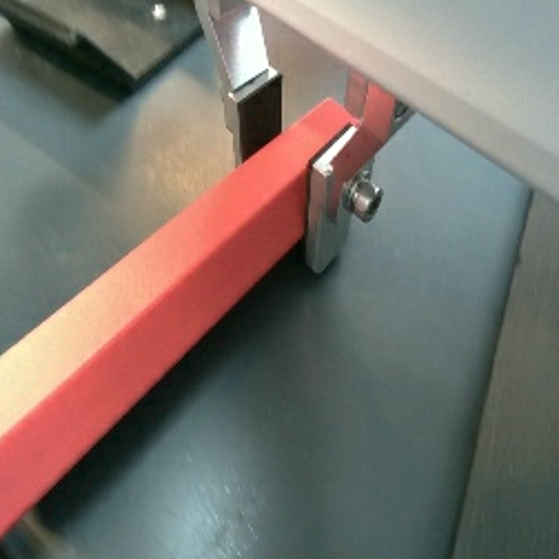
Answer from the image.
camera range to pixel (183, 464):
11.0 cm
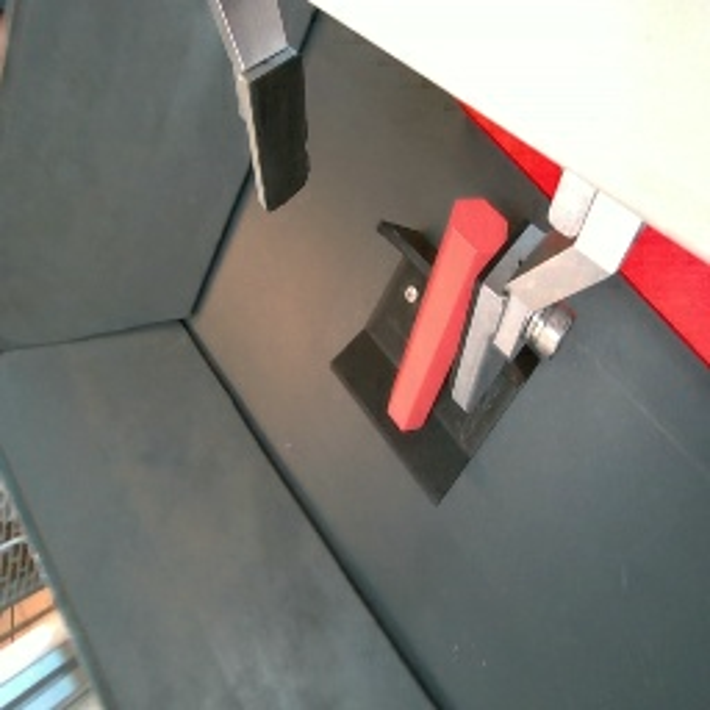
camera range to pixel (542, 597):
32.8 cm
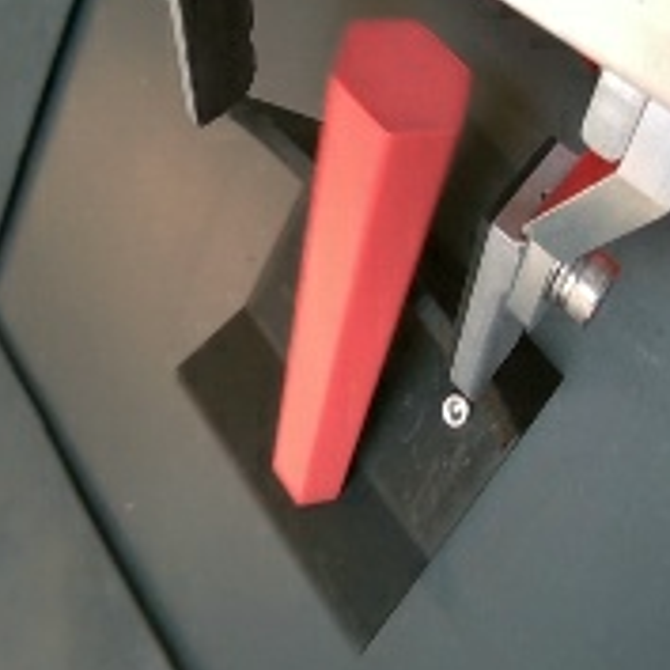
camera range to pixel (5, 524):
33.9 cm
